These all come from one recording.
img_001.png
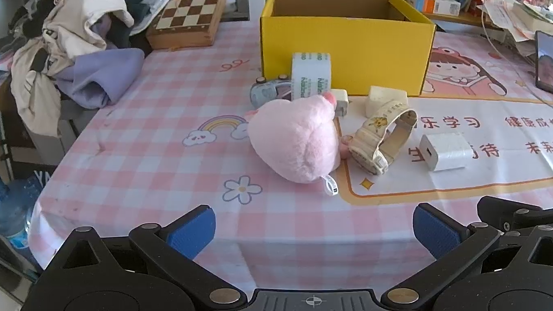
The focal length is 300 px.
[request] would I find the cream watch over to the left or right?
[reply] right
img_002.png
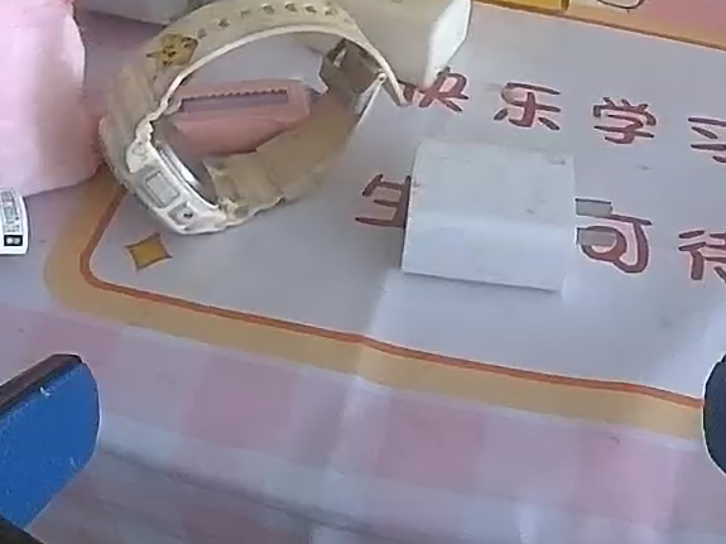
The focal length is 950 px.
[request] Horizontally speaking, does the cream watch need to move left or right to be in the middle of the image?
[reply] right
